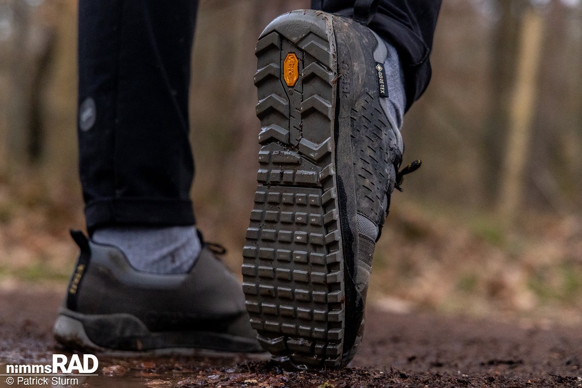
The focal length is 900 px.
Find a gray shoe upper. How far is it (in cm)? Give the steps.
Location: (158, 292)
Opposite edges: (72, 278), (245, 311)
Apparent span = √((245 − 72)² + (311 − 278)²) = 176 px
Physical span ≈ 16.0 cm
Distance from the camera = focal length × physical span / apparent span = 900 × 16.0 / 176 = 81.8 cm
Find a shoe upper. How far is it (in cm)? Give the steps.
Location: (363, 160)
Opposite edges: (354, 350), (361, 25)
Apparent span = √((361 − 354)² + (350 − 25)²) = 325 px
Physical span ≈ 25.3 cm
Distance from the camera = focal length × physical span / apparent span = 900 × 25.3 / 325 = 70.1 cm
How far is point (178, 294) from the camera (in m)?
0.819
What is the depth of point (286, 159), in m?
0.690
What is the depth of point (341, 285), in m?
0.670
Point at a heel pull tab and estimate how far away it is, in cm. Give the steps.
Location: (78, 268)
Opposite edges: (72, 310), (82, 233)
Apparent span = √((82 − 72)² + (310 − 233)²) = 78 px
Physical span ≈ 7.1 cm
Distance from the camera = focal length × physical span / apparent span = 900 × 7.1 / 78 = 81.9 cm
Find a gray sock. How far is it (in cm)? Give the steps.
Location: (153, 246)
Opposite edges: (92, 237), (199, 253)
Apparent span = √((199 − 92)² + (253 − 237)²) = 108 px
Physical span ≈ 10.0 cm
Distance from the camera = focal length × physical span / apparent span = 900 × 10.0 / 108 = 83.3 cm
